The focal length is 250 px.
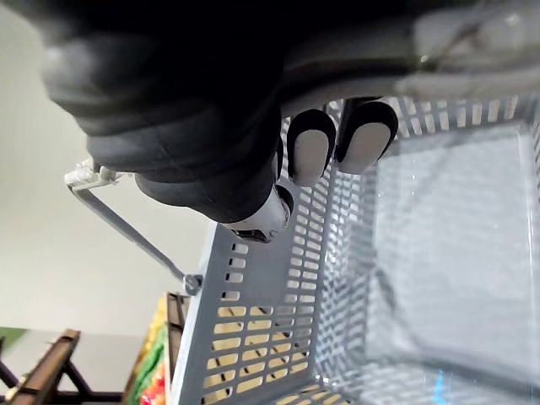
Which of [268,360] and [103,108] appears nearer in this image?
[103,108]

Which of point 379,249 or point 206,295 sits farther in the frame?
point 379,249

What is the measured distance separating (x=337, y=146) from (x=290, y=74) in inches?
1.87

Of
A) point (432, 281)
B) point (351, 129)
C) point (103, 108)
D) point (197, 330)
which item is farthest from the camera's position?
point (432, 281)

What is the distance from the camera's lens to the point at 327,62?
0.07 meters

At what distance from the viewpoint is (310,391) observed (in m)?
0.28

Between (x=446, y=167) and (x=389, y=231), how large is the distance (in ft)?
0.30

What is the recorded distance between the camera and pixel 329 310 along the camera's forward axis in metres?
0.31

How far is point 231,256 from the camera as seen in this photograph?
219mm

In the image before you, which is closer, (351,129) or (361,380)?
(351,129)

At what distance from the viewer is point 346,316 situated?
0.986ft

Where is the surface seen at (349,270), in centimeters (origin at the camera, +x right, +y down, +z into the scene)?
(10.7, 7.1, 31.3)

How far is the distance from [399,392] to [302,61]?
1.023 feet

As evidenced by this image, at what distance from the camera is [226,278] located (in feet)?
0.70

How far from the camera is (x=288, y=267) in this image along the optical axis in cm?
27.8

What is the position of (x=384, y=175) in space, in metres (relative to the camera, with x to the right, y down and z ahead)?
(0.149, -0.046, 0.312)

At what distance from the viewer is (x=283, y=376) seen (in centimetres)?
26.3

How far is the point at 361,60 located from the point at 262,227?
0.222 feet

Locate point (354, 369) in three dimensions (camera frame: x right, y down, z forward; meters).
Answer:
(0.101, 0.173, 0.280)

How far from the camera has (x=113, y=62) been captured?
1.72 inches

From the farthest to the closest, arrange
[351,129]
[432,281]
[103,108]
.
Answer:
[432,281]
[351,129]
[103,108]

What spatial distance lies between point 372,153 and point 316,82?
0.05m
